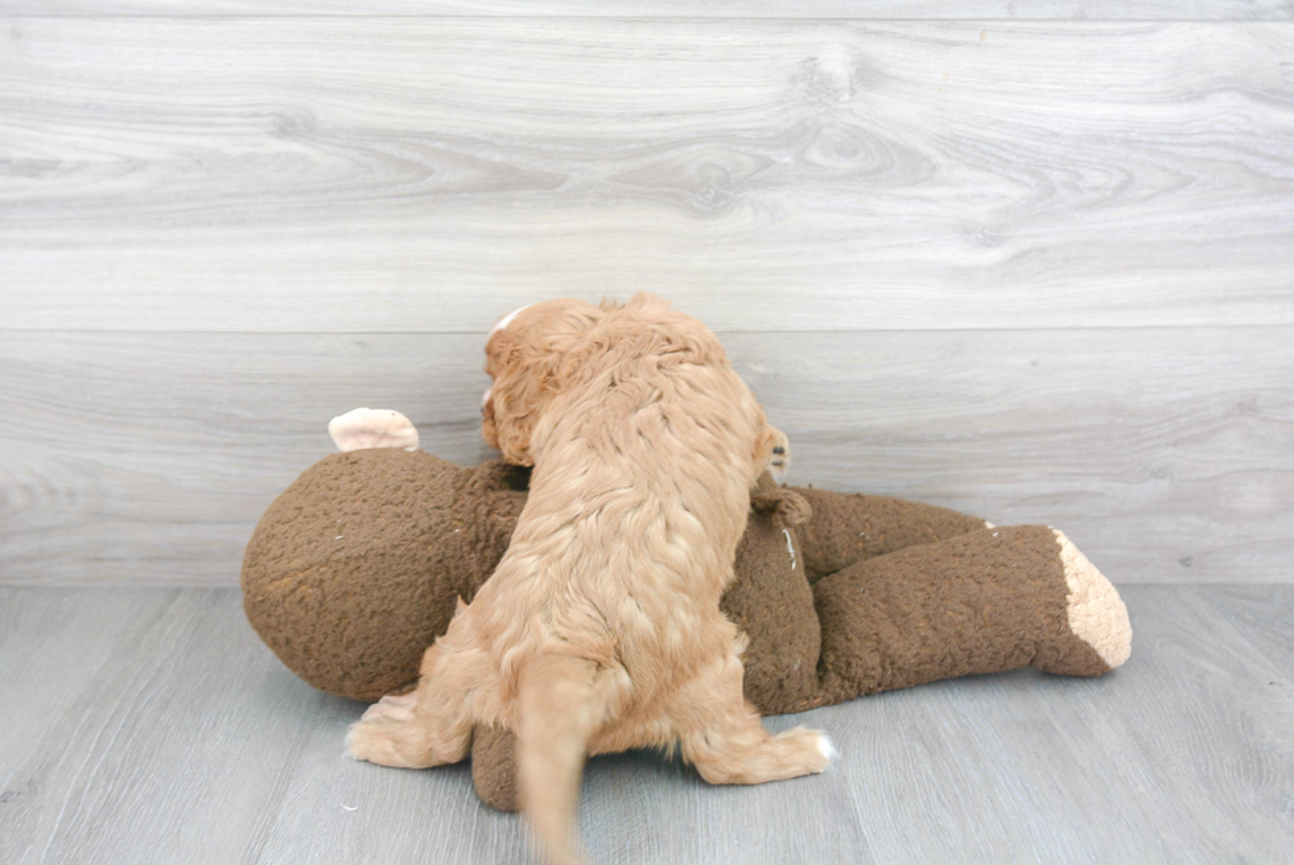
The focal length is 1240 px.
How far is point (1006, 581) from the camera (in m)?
0.82
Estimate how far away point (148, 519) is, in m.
0.95
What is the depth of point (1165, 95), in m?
0.87
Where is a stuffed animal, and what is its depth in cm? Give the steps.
Pixel: (783, 594)
Edge pixels: (248, 555), (1126, 614)
Apparent size = √((1126 - 248)² + (614 - 555)²) = 880 px
Actual size ≈ 56.0 cm
Distance = focal length × actual size / apparent size = 1240 × 56.0 / 880 = 78.9 cm
